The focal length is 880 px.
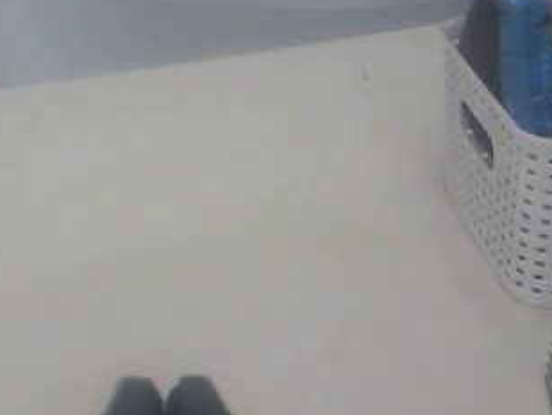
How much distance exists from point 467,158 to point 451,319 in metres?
0.09

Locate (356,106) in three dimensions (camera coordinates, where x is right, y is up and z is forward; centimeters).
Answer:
(5.3, 6.8, 60.4)

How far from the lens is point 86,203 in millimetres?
513

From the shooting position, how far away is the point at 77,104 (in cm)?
62.5

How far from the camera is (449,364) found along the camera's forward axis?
39.2 centimetres

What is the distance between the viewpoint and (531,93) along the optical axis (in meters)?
0.41

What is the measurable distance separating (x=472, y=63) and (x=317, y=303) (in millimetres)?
133

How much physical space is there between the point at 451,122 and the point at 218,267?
14.5 centimetres

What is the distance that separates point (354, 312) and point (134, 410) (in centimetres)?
32.4

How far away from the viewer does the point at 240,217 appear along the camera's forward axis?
19.43 inches

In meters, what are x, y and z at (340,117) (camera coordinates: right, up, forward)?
(0.042, 0.060, 0.592)

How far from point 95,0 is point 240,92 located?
0.20 meters

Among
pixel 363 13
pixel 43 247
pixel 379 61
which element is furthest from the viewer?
pixel 363 13

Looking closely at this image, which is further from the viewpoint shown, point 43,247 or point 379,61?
point 379,61

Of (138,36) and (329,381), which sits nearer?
(329,381)

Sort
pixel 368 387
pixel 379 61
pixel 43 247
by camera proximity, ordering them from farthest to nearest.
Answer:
pixel 379 61 → pixel 43 247 → pixel 368 387

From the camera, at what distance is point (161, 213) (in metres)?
0.50

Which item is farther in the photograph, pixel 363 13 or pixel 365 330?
pixel 363 13

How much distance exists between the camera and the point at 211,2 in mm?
798

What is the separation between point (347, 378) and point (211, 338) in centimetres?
6.6

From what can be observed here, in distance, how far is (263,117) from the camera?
23.49 inches

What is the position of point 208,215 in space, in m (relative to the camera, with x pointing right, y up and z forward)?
(-0.038, -0.005, 0.496)

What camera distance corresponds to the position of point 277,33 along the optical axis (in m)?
0.85
